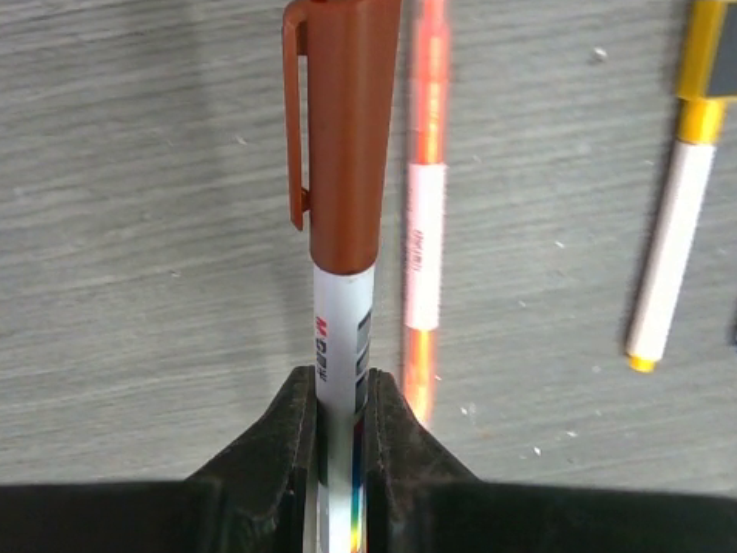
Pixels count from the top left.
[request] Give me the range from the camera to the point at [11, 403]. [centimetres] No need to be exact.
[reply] 18 cm
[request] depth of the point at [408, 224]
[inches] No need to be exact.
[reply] 7 in
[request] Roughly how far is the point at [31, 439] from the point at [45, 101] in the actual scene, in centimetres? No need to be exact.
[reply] 11 cm
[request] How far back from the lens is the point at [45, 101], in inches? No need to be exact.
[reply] 6 in
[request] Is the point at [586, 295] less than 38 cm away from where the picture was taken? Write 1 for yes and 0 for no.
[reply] 1
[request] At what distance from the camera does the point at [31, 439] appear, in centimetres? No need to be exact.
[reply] 19 cm
